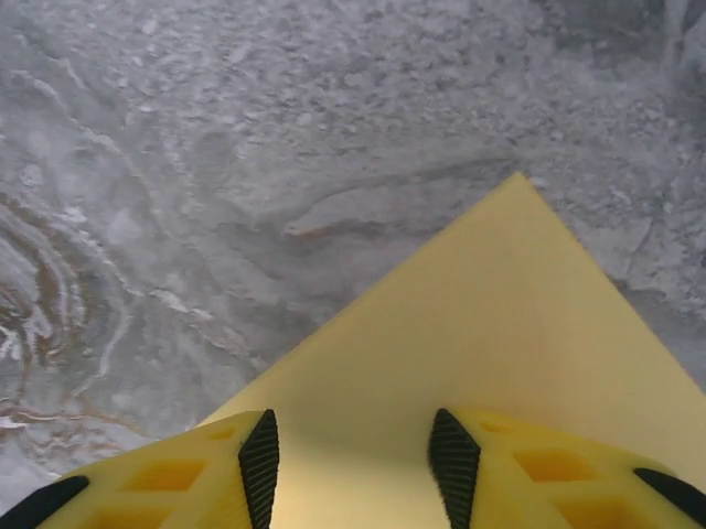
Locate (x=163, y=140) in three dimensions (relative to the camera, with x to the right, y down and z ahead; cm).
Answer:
(-4.4, -2.9, 9.9)

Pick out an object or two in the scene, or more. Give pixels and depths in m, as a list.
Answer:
- paper (485, 332): 0.088 m

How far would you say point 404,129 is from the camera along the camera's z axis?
3.42 inches

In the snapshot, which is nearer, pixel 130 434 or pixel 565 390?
pixel 565 390

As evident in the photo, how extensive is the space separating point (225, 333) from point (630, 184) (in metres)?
0.090

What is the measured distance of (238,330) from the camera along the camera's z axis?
100 millimetres

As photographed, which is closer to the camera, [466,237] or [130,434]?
[466,237]

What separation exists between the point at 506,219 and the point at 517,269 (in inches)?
0.40

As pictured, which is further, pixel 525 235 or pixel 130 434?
pixel 130 434

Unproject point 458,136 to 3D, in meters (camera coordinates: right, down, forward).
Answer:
(0.021, -0.025, 0.085)

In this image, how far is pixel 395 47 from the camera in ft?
0.280

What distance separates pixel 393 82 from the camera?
8.6 centimetres

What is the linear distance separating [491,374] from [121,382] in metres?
0.091

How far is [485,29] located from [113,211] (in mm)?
92

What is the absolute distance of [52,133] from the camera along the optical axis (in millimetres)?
105

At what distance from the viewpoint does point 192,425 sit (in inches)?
4.19

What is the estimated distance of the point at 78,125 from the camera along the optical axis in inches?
4.06

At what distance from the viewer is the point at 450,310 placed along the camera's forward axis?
8.9cm
